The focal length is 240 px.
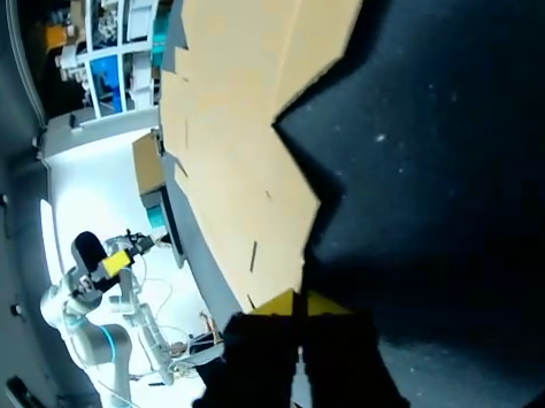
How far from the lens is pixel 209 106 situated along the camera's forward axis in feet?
0.597

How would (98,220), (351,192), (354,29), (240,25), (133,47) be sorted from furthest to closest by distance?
(98,220)
(133,47)
(240,25)
(351,192)
(354,29)

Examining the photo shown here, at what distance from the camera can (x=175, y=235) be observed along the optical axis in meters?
1.252

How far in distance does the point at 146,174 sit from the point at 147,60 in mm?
2093

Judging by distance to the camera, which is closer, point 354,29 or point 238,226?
point 354,29

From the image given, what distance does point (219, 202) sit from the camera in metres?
0.219

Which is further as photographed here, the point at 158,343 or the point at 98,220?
the point at 98,220

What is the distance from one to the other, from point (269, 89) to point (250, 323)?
0.319 ft

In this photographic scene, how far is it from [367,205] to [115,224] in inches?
135.85

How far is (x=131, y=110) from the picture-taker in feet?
9.497

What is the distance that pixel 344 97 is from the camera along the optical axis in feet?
0.232

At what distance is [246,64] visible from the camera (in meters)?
0.115

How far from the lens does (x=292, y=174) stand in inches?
4.11

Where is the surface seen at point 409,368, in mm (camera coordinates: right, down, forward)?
(54, 69, 70)

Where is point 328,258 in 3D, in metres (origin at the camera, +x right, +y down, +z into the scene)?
(0.024, 0.023, 0.100)

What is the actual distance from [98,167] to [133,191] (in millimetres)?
720

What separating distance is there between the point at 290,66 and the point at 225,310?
0.395 metres

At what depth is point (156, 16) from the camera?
5.627 feet

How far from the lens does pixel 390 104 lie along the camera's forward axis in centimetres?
5.7

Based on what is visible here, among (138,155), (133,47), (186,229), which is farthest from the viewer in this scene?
(133,47)

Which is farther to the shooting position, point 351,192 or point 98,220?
point 98,220

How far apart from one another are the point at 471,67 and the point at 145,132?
3773mm

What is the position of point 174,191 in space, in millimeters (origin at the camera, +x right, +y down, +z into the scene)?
(-250, -31, 575)
